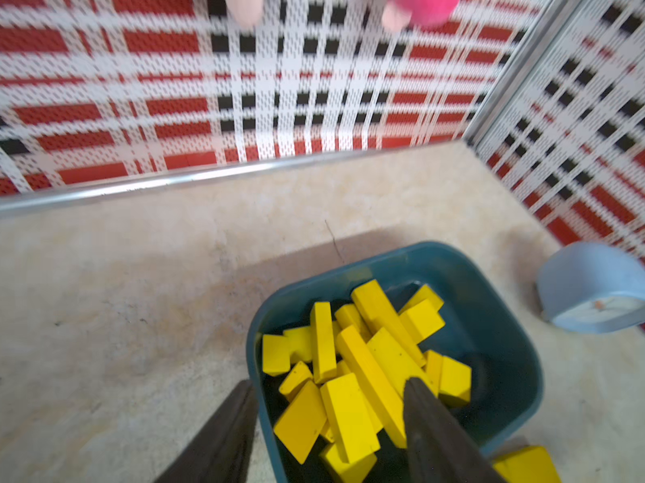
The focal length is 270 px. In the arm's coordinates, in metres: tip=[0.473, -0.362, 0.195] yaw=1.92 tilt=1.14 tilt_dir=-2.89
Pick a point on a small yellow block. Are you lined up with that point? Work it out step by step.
Small yellow block: pixel (298, 426)
Spot straight below the gripper: (292, 429)
Error right in the picture ≈ 0.005 m
Error up in the picture ≈ 0.002 m
Picture right, in the arm's axes = (cos(yaw), sin(yaw)) = (cos(1.92), sin(1.92)) = (-0.342, 0.940)
Picture up, in the arm's axes = (-sin(yaw), cos(yaw)) = (-0.940, -0.342)
Move = error right × picture right + error up × picture up = 0.005 × (-0.342, 0.940) + 0.002 × (-0.940, -0.342) = (-0.004, 0.004) m
Goal = tip + move = (0.473, -0.362) + (-0.004, 0.004) = (0.469, -0.358) m
Distance to move = √((-0.004)² + 0.004²) = 0.006 m
Lined up (within 0.02 m)? 0.006 < 0.02, so yes
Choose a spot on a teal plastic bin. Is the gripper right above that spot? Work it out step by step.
Teal plastic bin: pixel (481, 337)
Spot straight below the gripper: (292, 429)
Error right in the picture ≈ 0.203 m
Error up in the picture ≈ 0.085 m
Picture right, in the arm's axes = (cos(yaw), sin(yaw)) = (cos(1.92), sin(1.92)) = (-0.342, 0.940)
Picture up, in the arm's axes = (-sin(yaw), cos(yaw)) = (-0.940, -0.342)
Move = error right × picture right + error up × picture up = 0.203 × (-0.342, 0.940) + 0.085 × (-0.940, -0.342) = (-0.149, 0.162) m
Goal = tip + move = (0.473, -0.362) + (-0.149, 0.162) = (0.324, -0.200) m
Distance to move = √((-0.149)² + 0.162²) = 0.220 m
Lined up (within 0.02 m)? 0.220 ≥ 0.02, so no
